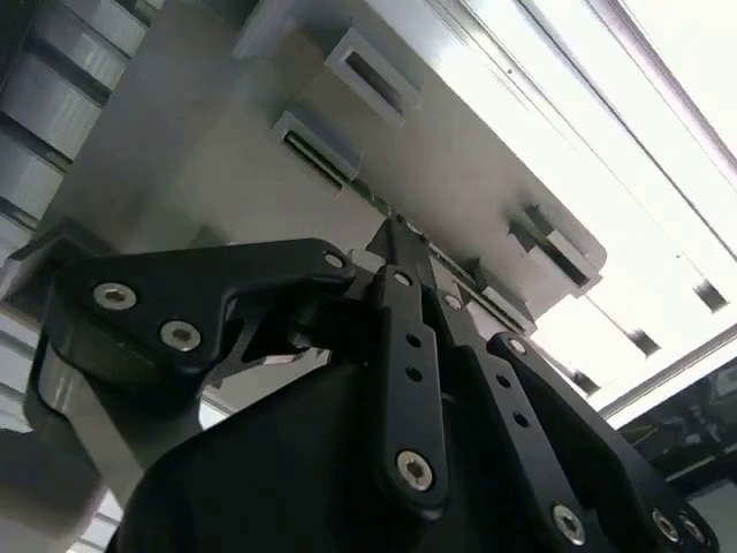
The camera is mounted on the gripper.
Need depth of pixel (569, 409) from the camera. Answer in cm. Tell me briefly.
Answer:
Maybe 10.4 cm.
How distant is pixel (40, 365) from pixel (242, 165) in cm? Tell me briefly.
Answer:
13.7 cm or so.
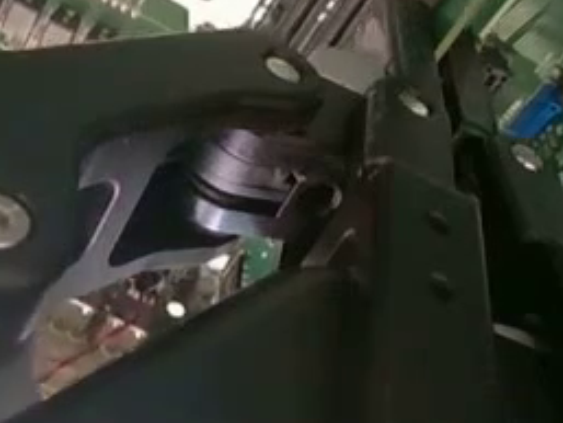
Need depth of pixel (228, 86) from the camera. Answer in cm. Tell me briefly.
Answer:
Maybe 10.9 cm.
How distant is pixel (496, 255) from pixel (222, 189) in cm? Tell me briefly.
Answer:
3.7 cm or so.
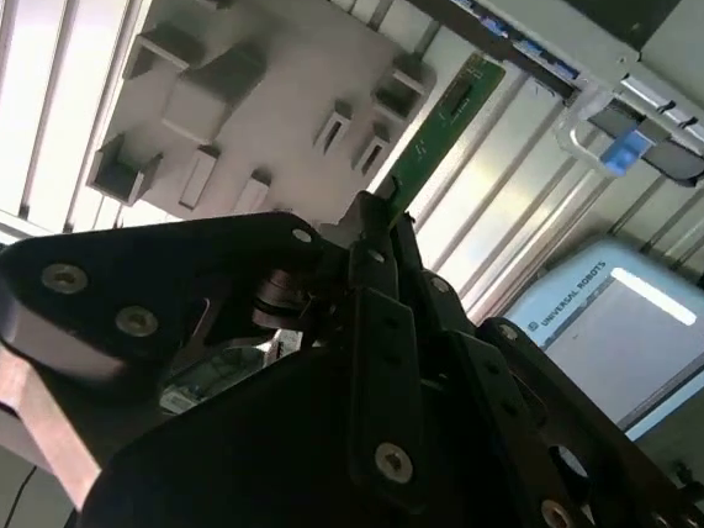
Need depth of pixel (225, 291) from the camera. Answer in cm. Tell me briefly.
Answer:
Maybe 10.2 cm.
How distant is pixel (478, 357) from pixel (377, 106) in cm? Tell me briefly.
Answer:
27.6 cm or so.
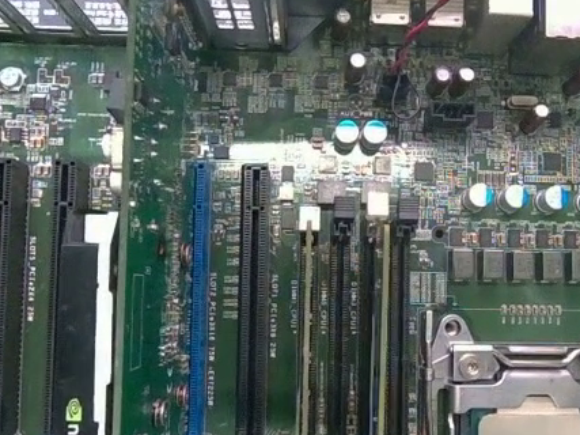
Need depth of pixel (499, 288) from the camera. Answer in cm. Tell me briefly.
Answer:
Maybe 17.9 cm.
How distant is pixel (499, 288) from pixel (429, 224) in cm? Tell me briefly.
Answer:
3.3 cm or so.
